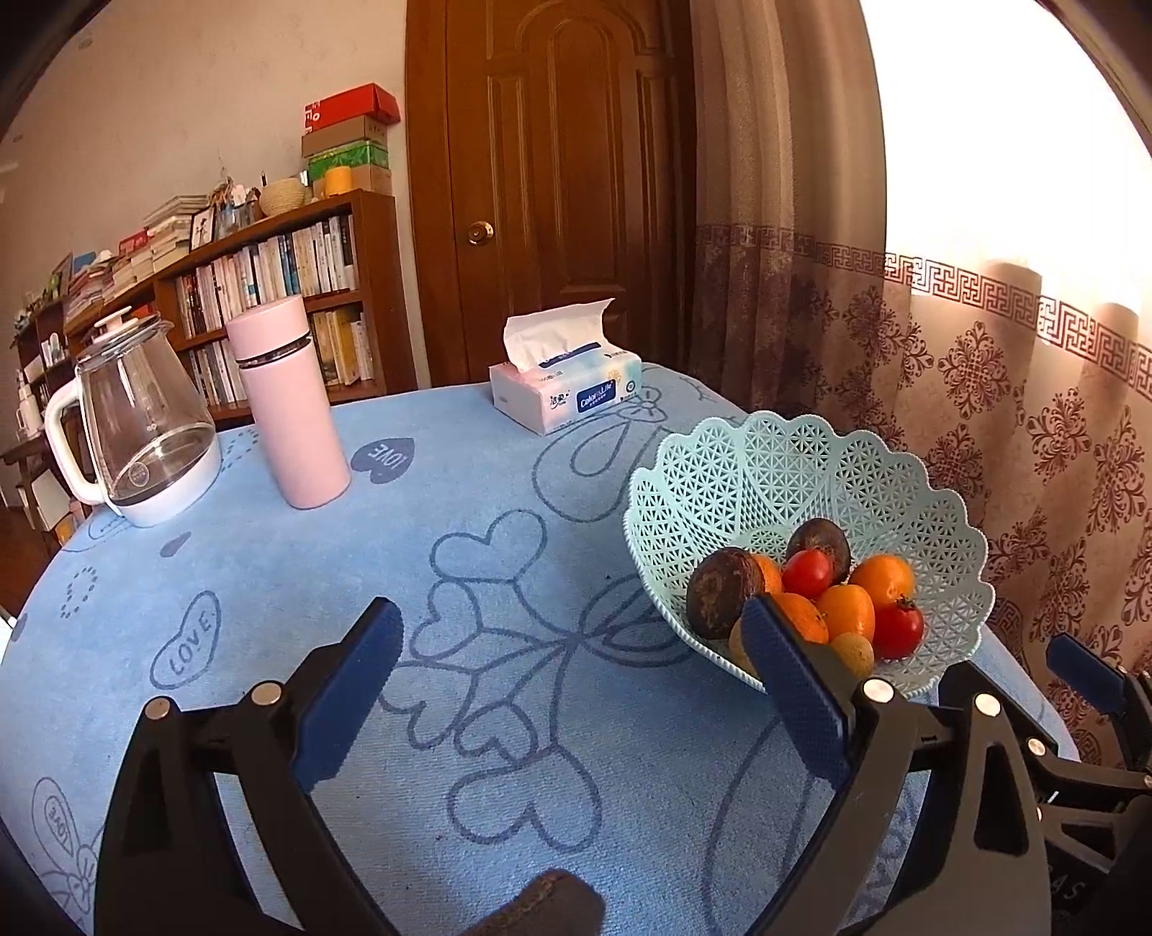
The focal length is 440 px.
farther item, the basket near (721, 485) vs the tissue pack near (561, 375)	the tissue pack
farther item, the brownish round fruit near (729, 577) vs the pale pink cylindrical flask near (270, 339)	the pale pink cylindrical flask
